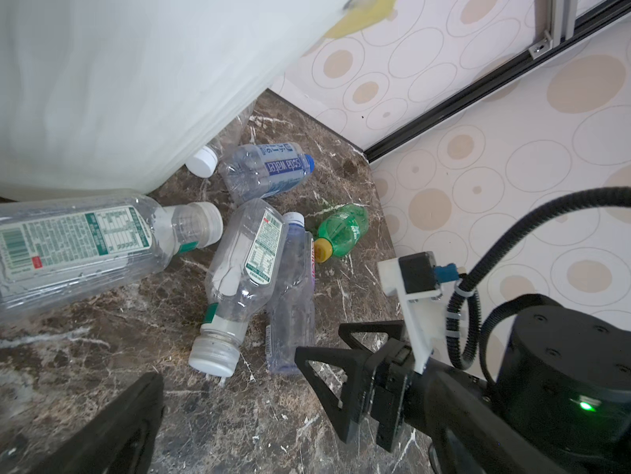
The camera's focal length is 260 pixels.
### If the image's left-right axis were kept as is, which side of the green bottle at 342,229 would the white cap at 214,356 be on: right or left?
Left

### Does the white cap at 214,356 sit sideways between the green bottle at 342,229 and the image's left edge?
Yes

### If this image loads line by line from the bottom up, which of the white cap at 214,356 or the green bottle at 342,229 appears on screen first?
The white cap

